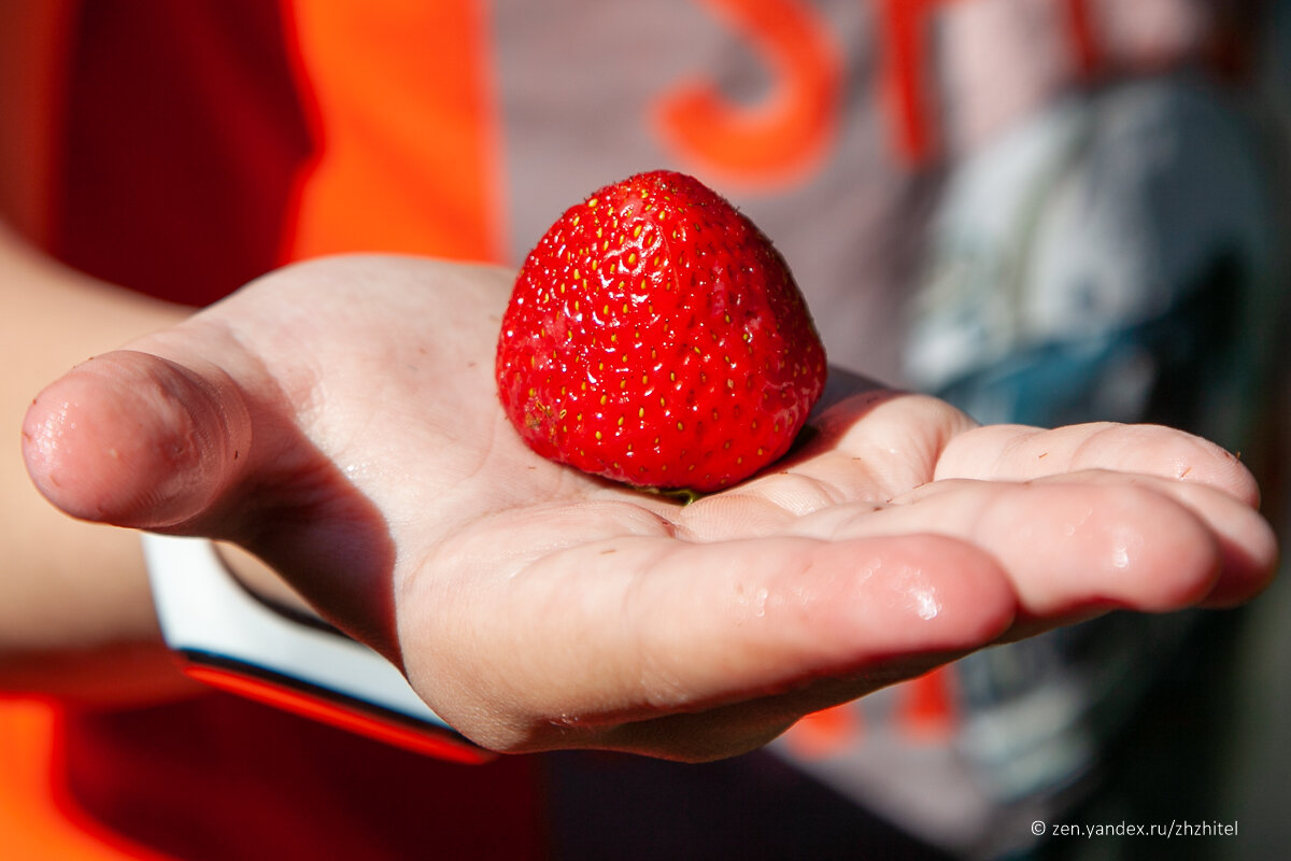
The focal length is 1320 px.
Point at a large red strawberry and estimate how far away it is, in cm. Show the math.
Location: (657, 341)
Endpoints: (523, 266), (805, 421)
Span in pixels = sqrt((805 - 523)**2 + (421 - 266)**2) = 322 px
True span ~ 4.0 cm
Distance from the camera = focal length * true span / span in pixels = 1320 * 4.0 / 322 = 16.4 cm
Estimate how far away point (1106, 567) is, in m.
0.11
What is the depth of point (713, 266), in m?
0.16
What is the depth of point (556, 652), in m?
0.12
